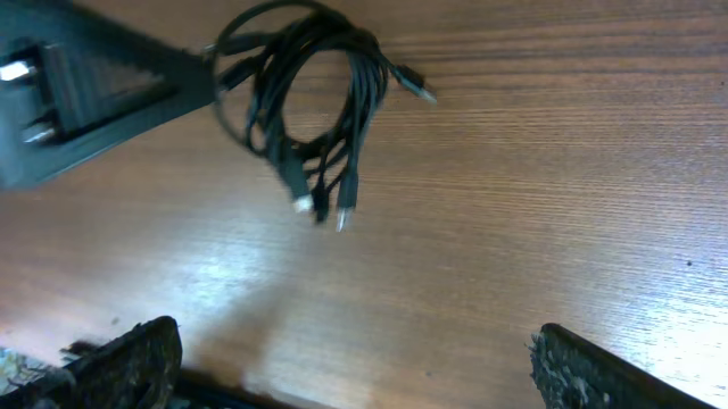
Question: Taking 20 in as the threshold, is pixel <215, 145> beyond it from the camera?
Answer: no

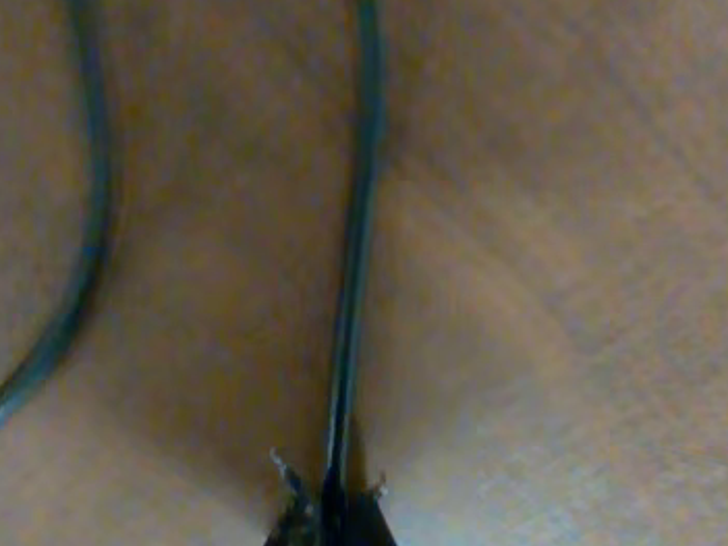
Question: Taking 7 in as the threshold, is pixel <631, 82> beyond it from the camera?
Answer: no

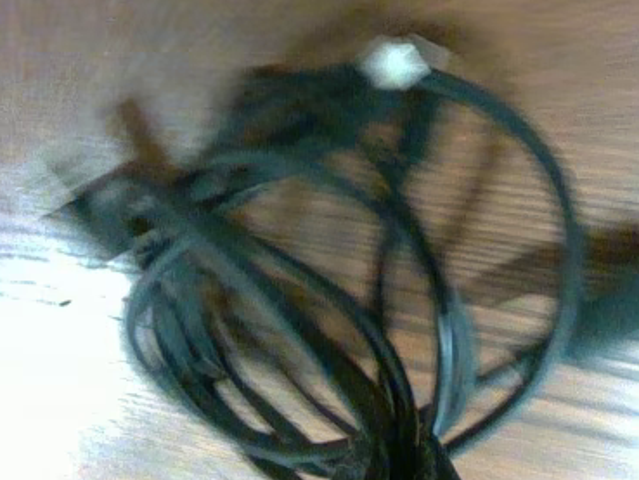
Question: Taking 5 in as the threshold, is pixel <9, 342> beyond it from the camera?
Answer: yes

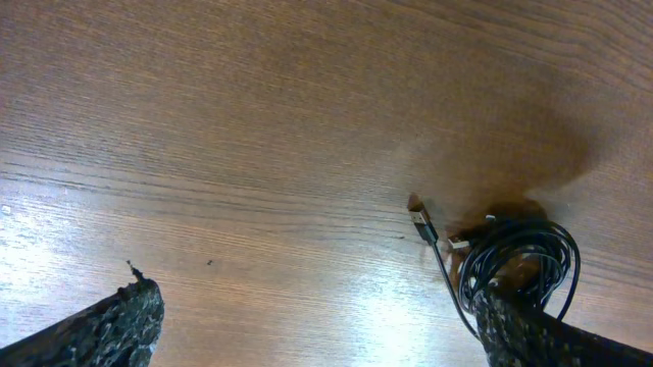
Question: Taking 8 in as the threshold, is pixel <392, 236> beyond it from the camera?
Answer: yes

